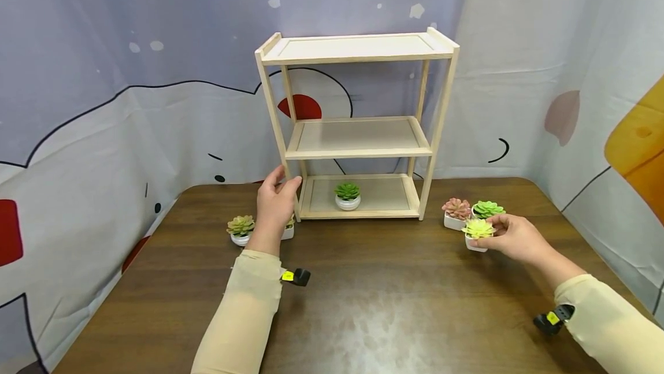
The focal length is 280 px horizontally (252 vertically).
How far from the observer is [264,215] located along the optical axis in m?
0.475

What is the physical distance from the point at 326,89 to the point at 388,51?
21.2cm

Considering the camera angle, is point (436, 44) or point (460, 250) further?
point (460, 250)

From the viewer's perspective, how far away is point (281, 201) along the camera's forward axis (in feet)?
1.569

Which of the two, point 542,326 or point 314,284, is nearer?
point 542,326

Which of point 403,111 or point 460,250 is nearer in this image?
point 460,250

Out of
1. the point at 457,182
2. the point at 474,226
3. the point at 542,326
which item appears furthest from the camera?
the point at 457,182

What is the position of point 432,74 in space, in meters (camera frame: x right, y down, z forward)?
(0.216, -0.269, 0.600)

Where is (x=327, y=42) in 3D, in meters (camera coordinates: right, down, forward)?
(-0.008, -0.296, 0.521)

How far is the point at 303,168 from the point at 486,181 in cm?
53.7

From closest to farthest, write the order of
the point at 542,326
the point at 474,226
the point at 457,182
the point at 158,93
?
the point at 542,326, the point at 474,226, the point at 158,93, the point at 457,182

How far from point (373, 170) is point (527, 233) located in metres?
0.424

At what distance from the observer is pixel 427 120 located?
2.144ft

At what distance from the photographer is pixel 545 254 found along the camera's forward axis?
0.443m

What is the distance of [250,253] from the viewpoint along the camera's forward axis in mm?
447

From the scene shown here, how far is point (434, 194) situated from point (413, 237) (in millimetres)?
201

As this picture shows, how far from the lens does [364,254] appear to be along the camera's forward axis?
0.615 m

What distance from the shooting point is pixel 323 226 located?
685 mm

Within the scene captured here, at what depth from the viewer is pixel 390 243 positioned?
2.091 ft

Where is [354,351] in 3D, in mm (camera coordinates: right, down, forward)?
(37, 295, 462)

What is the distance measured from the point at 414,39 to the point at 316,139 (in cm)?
27.9

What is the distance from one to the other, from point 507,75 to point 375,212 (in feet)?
1.507

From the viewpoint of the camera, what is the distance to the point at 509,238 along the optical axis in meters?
0.484
